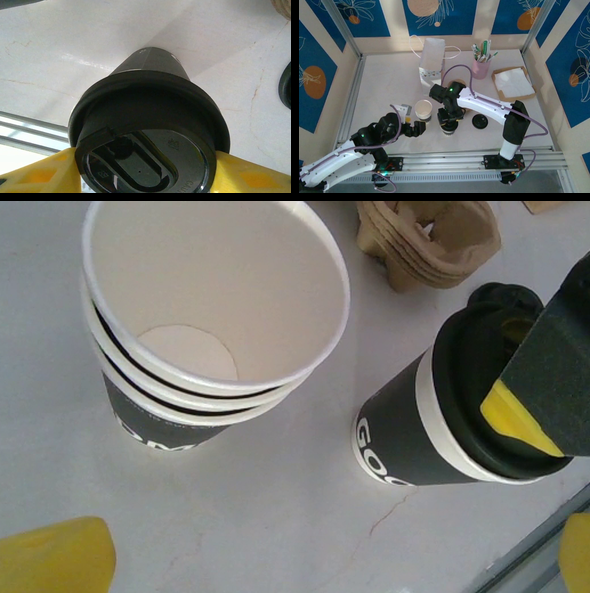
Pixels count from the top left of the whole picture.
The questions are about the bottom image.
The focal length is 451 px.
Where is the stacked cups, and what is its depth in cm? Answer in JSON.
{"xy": [207, 292], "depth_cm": 22.0}
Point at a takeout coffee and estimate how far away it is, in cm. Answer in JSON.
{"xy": [402, 429], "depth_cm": 24.1}
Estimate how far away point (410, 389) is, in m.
0.233
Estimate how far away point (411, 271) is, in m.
0.324
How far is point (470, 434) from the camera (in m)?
0.197
